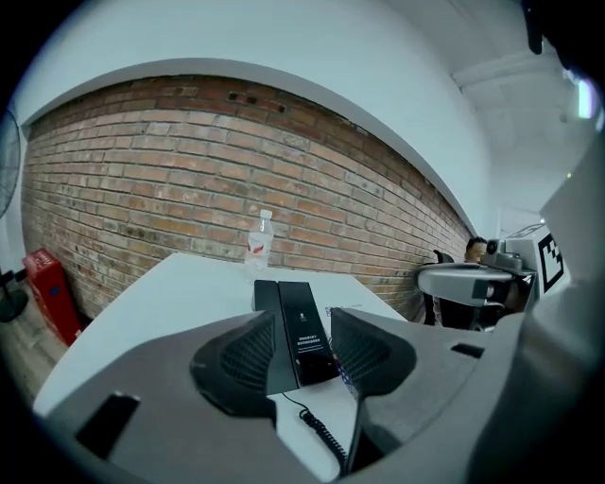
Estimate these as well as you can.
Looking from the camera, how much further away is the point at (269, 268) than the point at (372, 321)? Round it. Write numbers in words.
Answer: fifty centimetres
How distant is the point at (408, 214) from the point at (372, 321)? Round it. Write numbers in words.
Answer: ninety-five centimetres
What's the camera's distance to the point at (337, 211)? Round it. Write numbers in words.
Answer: sixty-one centimetres
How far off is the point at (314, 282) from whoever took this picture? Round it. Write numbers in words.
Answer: fifty-five centimetres
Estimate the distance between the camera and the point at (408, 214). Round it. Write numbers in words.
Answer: seventy-six centimetres
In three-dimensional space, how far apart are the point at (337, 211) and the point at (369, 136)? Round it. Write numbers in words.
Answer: forty-one centimetres
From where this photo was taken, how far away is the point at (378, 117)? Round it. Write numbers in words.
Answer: forty-one centimetres
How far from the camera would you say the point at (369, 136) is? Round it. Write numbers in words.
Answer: fifty-six centimetres
